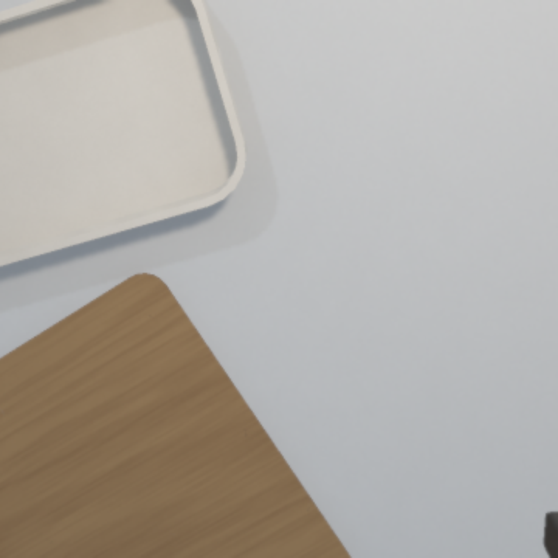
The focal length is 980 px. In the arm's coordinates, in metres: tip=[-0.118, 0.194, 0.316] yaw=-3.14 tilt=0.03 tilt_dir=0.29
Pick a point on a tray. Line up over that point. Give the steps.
Tray: at (37, 130)
Where the gripper would land: (245, 172)
Error right in the picture ≈ -0.080 m
Error up in the picture ≈ 0.016 m
Picture right, in the arm's axes = (cos(yaw), sin(yaw)) = (cos(-3.14), sin(-3.14)) = (-1.000, -0.002)
Picture up, in the arm's axes = (-sin(yaw), cos(yaw)) = (0.002, -1.000)
Move = error right · picture right + error up · picture up = -0.080 · (-1.000, -0.002) + 0.016 · (0.002, -1.000) = (0.080, -0.016) m
Goal = tip + move = (-0.118, 0.194) + (0.080, -0.016) = (-0.038, 0.178) m
Length of the move = √(0.080² + (-0.016)²) = 0.082 m
Lined up before moving (within 0.02 m)? 0.082 ≥ 0.02, so no
